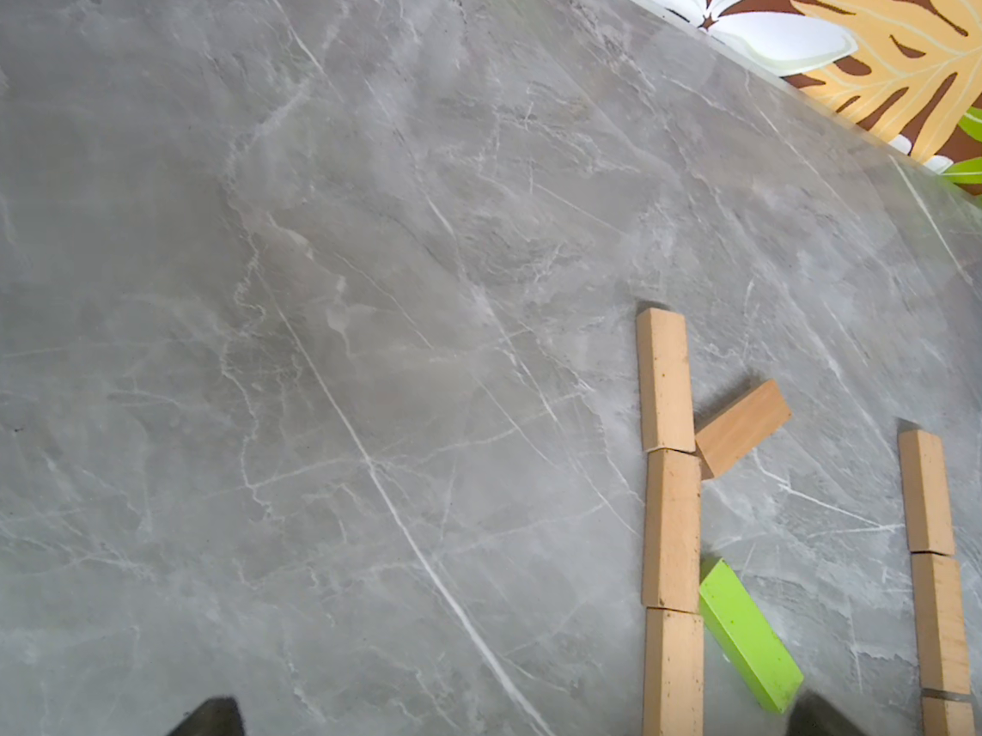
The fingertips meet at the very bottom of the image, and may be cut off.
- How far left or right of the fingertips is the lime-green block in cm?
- Looks like 11.5 cm to the right.
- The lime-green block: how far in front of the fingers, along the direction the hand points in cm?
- Estimated 15.7 cm.
